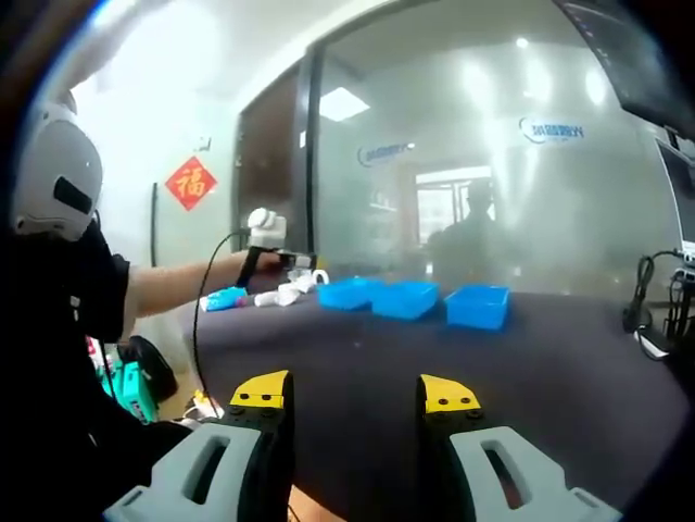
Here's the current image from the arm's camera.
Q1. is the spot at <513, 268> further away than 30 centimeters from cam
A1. yes

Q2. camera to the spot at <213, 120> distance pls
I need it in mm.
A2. around 1365 millimeters

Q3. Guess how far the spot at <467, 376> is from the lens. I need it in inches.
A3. around 8.9 inches

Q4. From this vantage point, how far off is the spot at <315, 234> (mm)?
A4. around 1106 millimeters

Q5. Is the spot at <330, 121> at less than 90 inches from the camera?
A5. yes

